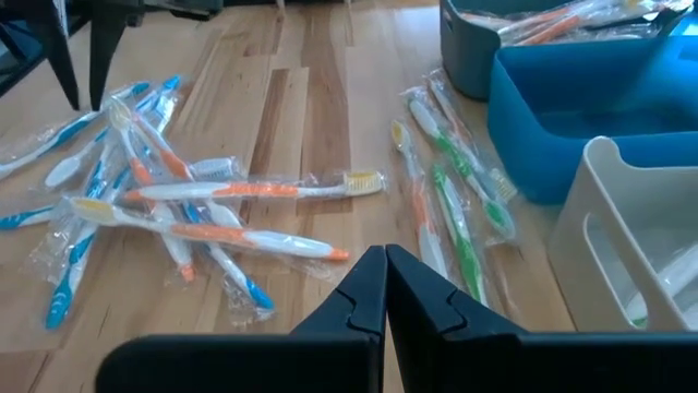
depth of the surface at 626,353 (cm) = 3.5
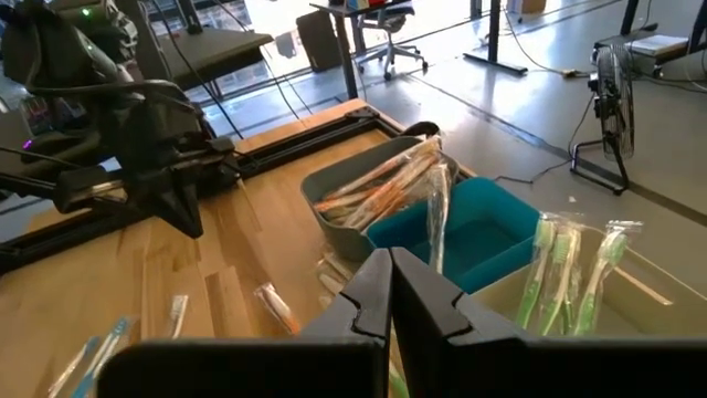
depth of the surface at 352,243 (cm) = 45.3
